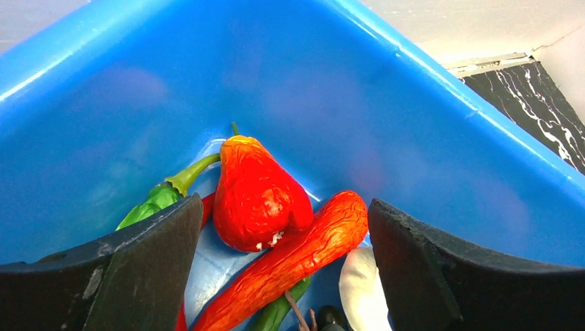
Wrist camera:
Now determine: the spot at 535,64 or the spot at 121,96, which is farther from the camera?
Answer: The spot at 535,64.
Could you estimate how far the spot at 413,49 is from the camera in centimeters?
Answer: About 14.6cm.
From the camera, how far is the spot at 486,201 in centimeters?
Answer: About 17.6cm.
